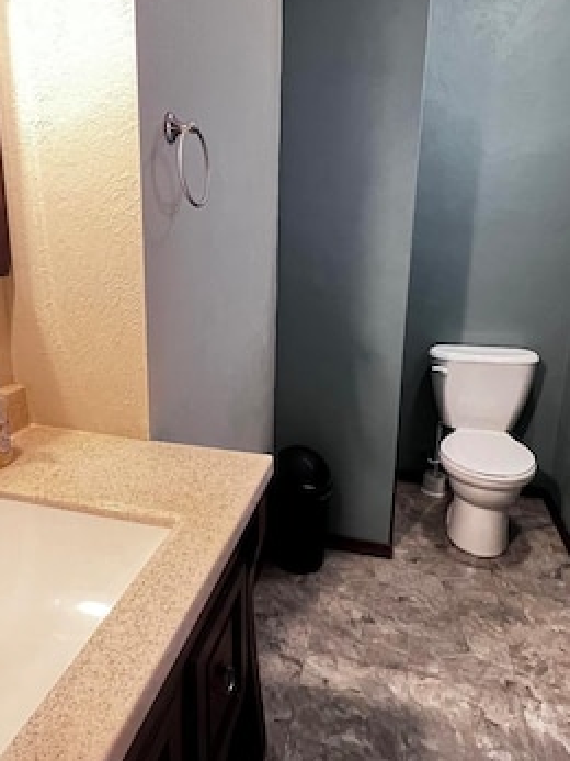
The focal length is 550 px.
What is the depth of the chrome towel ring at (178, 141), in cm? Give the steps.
Endpoints: (170, 111), (200, 208)
True span ≈ 19.8 cm
Span in pixels = √((200 - 170)² + (208 - 111)²) = 102 px
Depth = focal length × true span / span in pixels = 550 × 19.8 / 102 = 106.8 cm
